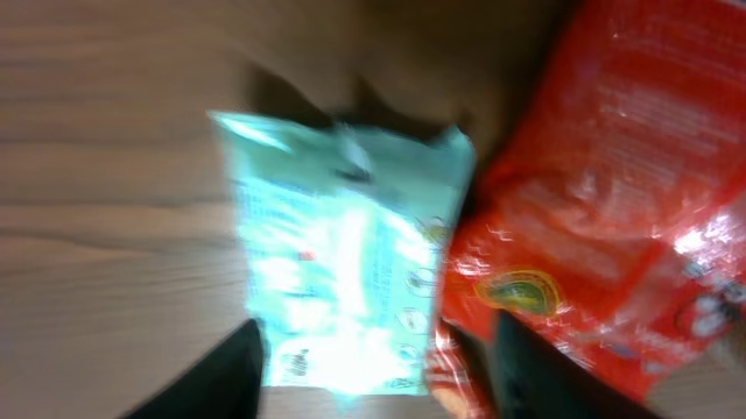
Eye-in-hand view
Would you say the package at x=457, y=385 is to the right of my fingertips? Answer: yes
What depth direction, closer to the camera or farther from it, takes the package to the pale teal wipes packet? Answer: closer
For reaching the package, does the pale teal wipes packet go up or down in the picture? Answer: down
